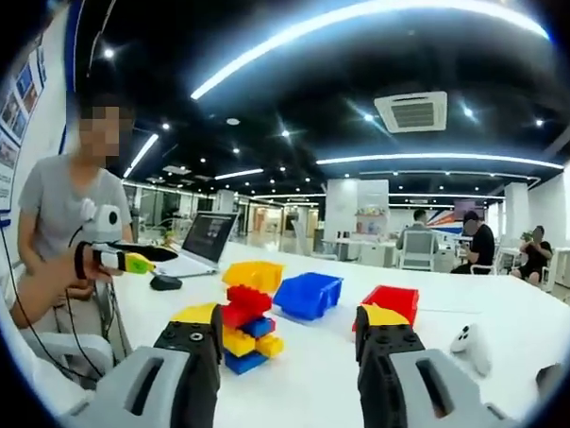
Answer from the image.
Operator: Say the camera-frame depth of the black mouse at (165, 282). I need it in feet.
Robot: Around 1.5 ft.
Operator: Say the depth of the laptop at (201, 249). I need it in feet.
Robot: Around 2.7 ft.
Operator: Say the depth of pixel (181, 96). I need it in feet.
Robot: Around 7.9 ft.
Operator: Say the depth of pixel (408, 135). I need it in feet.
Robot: Around 9.2 ft.
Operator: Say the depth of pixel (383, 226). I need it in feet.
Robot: Around 12.2 ft.
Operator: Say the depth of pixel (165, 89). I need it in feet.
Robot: Around 7.1 ft.
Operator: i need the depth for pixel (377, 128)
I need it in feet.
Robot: Approximately 9.3 ft.
